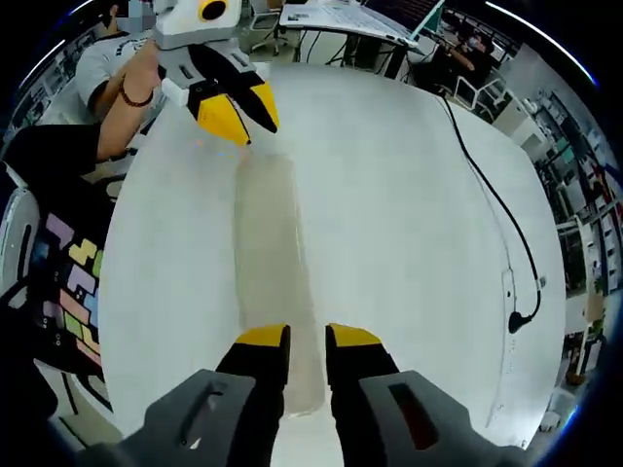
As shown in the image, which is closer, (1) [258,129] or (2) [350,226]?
(2) [350,226]

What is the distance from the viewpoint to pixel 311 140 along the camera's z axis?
0.241 metres

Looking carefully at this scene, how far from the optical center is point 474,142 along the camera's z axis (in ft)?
1.037

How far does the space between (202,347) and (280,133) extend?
25.7 centimetres

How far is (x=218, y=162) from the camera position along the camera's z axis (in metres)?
0.216

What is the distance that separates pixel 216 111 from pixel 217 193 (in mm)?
100

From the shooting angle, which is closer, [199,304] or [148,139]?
[199,304]

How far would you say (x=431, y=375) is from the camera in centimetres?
15.8

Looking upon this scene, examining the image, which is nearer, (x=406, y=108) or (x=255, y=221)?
(x=255, y=221)

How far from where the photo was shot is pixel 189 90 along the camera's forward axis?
0.358ft

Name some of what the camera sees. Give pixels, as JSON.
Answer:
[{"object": "black cable", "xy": [518, 232]}]

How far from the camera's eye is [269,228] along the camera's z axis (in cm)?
19.5

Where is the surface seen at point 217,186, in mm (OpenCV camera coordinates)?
(-100, -51, 205)

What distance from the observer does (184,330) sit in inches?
5.98

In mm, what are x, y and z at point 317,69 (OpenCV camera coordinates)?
(18, -329, 319)

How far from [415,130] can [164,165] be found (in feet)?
1.255

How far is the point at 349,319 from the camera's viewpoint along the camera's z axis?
0.175 m

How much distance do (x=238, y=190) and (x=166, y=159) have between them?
0.124 m
